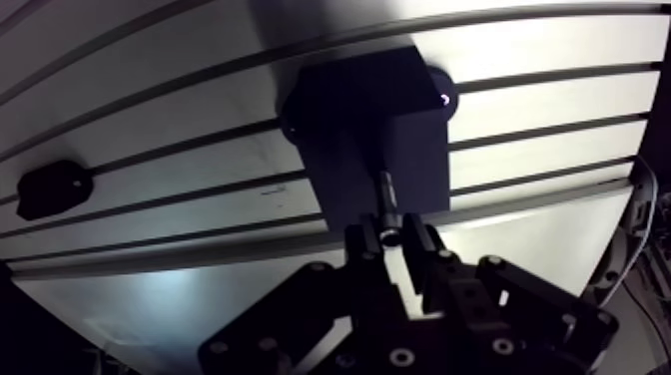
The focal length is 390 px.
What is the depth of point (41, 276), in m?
0.415
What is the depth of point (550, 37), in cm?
20.4
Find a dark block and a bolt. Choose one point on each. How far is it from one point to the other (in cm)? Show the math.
Dark block: at (349, 111), depth ≈ 18.4 cm
Bolt: at (387, 202), depth ≈ 17.9 cm
Difference in the image plane ≈ 4.8 cm
Depth difference = 18.4 − 17.9 = 0.5 cm
Total distance = √(difference in the image plane² + depth difference²) = √(4.8² + 0.5²) = 4.8 cm
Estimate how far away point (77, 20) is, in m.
0.196
